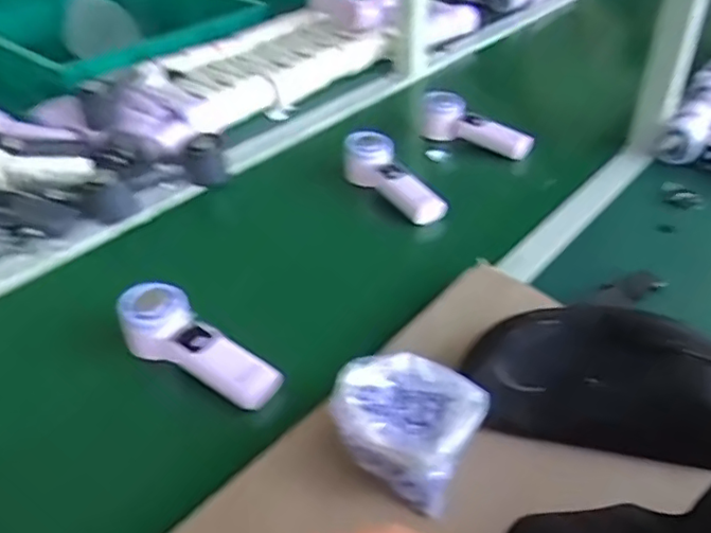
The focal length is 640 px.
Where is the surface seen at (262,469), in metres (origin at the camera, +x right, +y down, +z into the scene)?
(-0.072, 0.158, 0.504)

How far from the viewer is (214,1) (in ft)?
4.41

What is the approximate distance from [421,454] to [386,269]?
1.233ft

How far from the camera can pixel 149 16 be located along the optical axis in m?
1.53

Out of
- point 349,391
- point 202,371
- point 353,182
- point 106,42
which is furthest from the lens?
point 106,42

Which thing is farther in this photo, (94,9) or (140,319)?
(94,9)

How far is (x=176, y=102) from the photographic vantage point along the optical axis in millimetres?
976

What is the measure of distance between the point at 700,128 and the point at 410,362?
0.63 m

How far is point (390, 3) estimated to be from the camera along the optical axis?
1.13 m

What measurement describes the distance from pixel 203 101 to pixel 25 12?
3.025ft

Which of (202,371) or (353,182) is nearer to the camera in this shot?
(202,371)

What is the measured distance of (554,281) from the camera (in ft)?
2.99

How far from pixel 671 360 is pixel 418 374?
19.9cm

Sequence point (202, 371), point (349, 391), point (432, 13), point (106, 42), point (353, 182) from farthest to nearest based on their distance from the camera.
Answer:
point (106, 42), point (432, 13), point (353, 182), point (202, 371), point (349, 391)

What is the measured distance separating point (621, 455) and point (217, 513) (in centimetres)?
32.5

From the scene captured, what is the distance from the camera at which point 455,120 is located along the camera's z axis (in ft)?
3.10

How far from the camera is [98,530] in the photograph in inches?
21.59

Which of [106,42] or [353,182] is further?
[106,42]

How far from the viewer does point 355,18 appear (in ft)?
3.83

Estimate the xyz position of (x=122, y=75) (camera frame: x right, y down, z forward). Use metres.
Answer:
(-0.353, -0.289, 0.996)

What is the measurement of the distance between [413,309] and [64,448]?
16.54 inches

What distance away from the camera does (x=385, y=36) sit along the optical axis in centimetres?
117.7

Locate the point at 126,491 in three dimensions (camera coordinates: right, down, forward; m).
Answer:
(-0.196, 0.193, 0.560)
